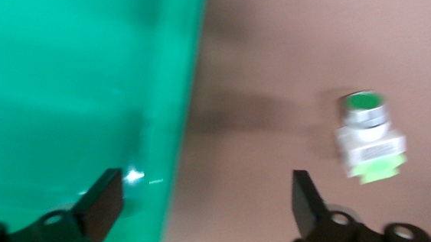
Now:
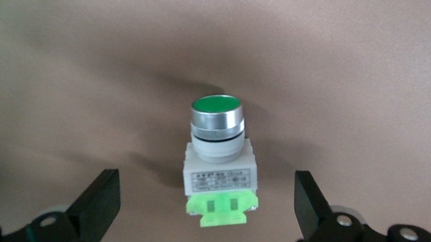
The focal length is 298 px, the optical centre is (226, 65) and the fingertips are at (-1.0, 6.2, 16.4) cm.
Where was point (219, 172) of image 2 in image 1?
[373, 147]
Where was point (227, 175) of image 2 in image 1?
[379, 148]
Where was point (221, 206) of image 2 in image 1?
[377, 168]
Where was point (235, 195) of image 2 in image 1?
[387, 159]
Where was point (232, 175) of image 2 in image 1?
[382, 147]
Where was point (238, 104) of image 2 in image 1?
[382, 100]
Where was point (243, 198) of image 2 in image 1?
[393, 160]
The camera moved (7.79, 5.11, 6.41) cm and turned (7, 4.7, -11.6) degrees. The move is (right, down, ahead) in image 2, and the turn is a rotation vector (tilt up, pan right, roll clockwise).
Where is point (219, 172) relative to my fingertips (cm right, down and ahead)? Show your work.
Match in image 1: (373, 147)
Lens distortion: small
Without the rotation = (373, 147) rotated by (-7, -4.7, 11.6) degrees = (327, 210)
Parallax in x = 327 - 219 = 108 px
Pixels from centre = 327 - 226 = 101 px
Depth = (focal length × move right - pixels from centre × move ahead) / parallax = (298 × 7.79 - 101 × 6.41) / 108 = (2321.42 - 647.41) / 108 = 1674.01 / 108 = 15.5 cm
Right of the camera = (x - centre x) × depth / focal length = (219 - 226) × 15.5 / 298 = -0.4 cm
Down from the camera = (y - centre y) × depth / focal length = (172 - 65) × 15.5 / 298 = 5.6 cm
Offset = (right, down, depth) - fingertips = (-0.4, 5.6, 15.5) - (-1.0, 6.2, 16.4) = (0.6, -0.6, -0.9) cm
Between the fingers? yes
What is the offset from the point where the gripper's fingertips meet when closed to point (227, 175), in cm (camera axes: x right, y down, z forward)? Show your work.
Match in image 1: (379, 148)
Lens distortion: small
Without the rotation = (379, 148) rotated by (-7, -4.7, 11.6) degrees = (333, 212)
Parallax in x = 333 - 227 = 106 px
Pixels from centre = 333 - 226 = 107 px
Depth = (focal length × move right - pixels from centre × move ahead) / parallax = (298 × 7.79 - 107 × 6.41) / 106 = (2321.42 - 685.87) / 106 = 1635.55 / 106 = 15.4 cm
Right of the camera = (x - centre x) × depth / focal length = (227 - 226) × 15.4 / 298 = 0.1 cm
Down from the camera = (y - centre y) × depth / focal length = (175 - 65) × 15.4 / 298 = 5.7 cm
Offset = (right, down, depth) - fingertips = (0.1, 5.7, 15.4) - (-1.0, 6.2, 16.4) = (1.1, -0.5, -1.0) cm
Between the fingers? yes
